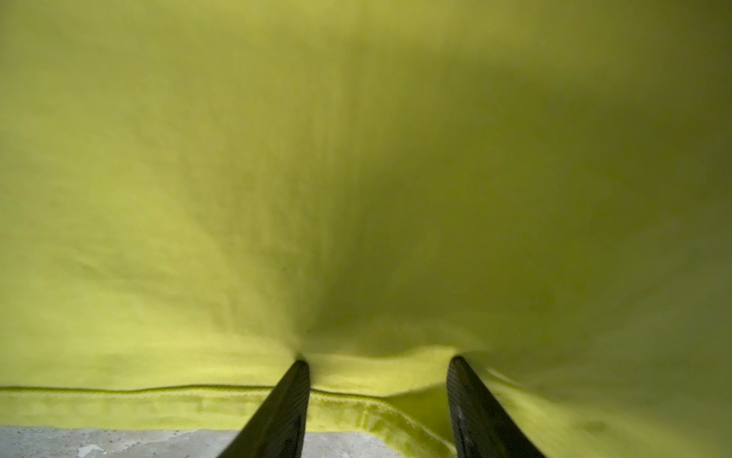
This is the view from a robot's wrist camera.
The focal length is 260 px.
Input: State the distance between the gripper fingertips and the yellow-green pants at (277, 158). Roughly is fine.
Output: approx 8 centimetres
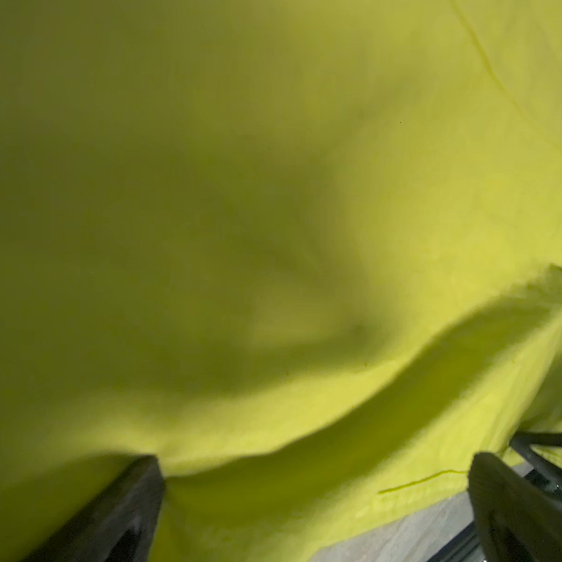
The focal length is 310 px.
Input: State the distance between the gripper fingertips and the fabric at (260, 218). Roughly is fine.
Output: approx 7 centimetres
